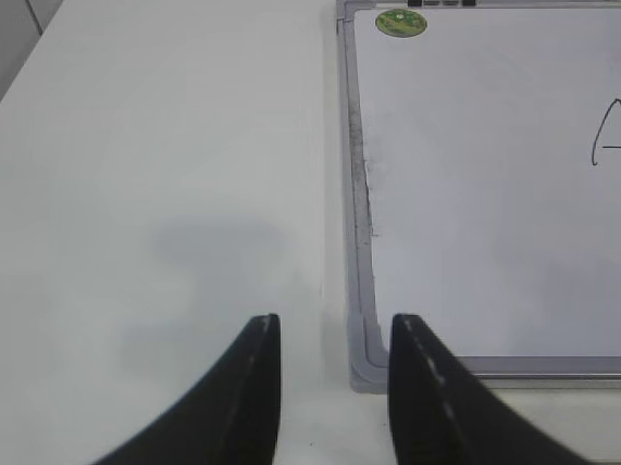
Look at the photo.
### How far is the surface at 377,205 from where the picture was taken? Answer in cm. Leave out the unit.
41.3

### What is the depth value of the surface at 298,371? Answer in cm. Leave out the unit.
33.5

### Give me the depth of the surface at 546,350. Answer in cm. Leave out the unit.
33.7

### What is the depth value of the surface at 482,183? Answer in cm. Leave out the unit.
42.4

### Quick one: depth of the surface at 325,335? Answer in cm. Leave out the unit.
34.9

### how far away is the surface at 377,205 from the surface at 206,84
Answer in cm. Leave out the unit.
21.9

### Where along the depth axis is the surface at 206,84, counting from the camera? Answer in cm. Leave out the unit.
51.3

